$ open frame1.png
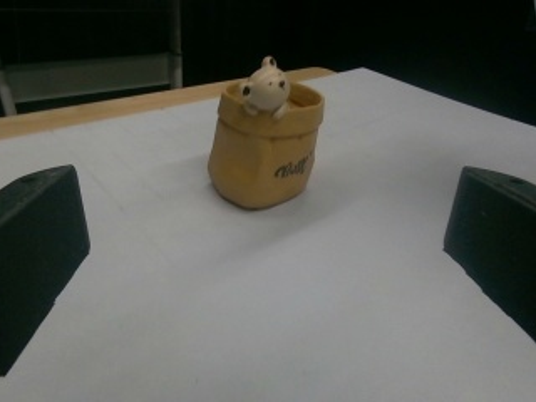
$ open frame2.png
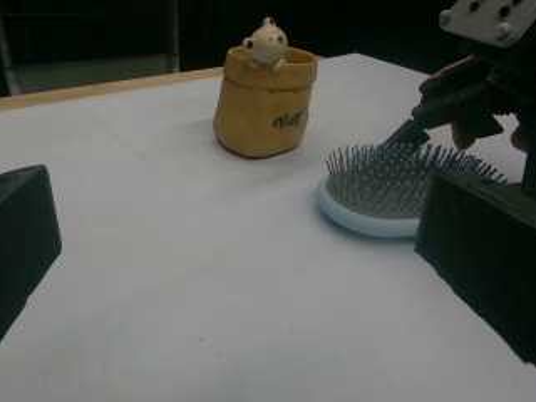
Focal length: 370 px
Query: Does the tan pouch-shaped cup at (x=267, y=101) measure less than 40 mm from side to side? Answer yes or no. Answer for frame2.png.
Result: No.
